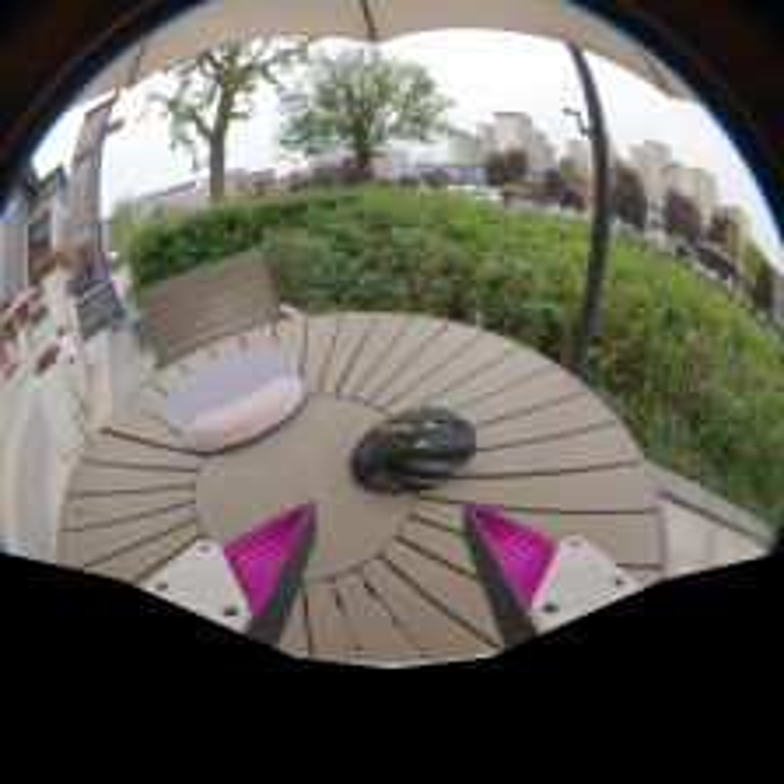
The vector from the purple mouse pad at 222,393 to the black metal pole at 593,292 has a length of 870 millimeters.
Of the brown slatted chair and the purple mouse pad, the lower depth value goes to the purple mouse pad.
